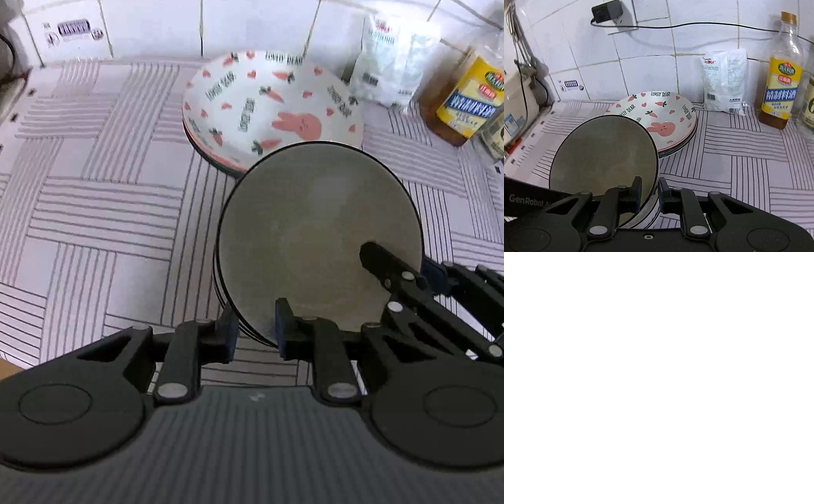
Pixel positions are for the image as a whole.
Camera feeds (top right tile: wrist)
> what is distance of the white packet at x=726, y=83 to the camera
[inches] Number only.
13.2
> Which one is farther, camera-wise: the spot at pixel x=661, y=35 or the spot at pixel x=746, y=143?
spot at pixel x=661, y=35
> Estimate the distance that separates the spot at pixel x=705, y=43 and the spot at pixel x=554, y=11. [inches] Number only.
16.9
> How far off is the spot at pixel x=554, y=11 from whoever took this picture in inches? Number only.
13.4
